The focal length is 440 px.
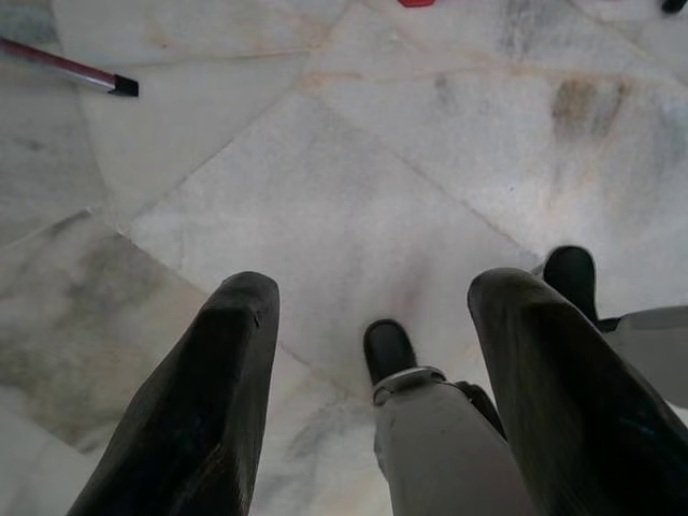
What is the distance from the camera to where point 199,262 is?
25.59 inches

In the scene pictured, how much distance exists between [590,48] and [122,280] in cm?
77.1

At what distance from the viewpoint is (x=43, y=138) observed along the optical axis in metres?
0.642

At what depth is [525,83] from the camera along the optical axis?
64.1 cm

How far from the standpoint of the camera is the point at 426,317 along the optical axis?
656 mm

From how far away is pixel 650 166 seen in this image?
2.130 feet

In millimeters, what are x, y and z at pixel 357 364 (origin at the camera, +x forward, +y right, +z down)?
(657, 17, 163)

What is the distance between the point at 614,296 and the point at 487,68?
391mm

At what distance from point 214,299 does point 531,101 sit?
0.668m

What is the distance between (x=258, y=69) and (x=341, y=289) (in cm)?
34.4

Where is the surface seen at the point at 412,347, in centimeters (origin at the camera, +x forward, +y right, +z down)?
(62.3, 9.4, 13.0)

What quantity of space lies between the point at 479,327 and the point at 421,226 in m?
0.556

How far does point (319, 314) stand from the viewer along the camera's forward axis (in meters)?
0.654

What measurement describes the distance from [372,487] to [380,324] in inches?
10.04

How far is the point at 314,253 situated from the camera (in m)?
0.650

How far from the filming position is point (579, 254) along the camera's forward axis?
645 millimetres

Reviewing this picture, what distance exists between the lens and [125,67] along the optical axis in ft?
2.096

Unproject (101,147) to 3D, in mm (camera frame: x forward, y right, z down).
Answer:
(642, -359, -159)
